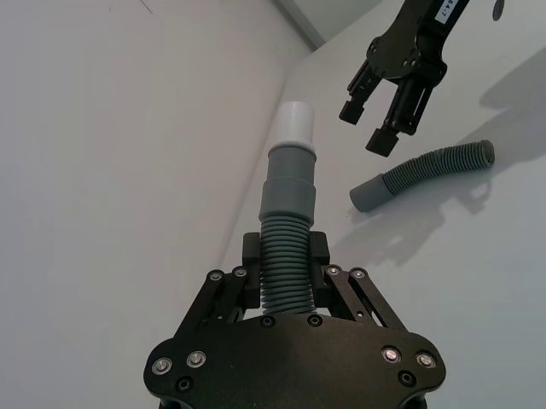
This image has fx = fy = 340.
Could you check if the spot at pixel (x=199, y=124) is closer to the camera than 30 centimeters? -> no
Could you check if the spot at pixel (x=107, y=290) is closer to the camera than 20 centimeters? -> no
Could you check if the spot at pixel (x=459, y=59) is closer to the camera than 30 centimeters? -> no
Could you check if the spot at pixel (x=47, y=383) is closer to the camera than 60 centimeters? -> yes
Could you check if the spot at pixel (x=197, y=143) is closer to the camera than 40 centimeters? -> no
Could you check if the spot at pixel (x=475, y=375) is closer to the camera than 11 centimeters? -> no
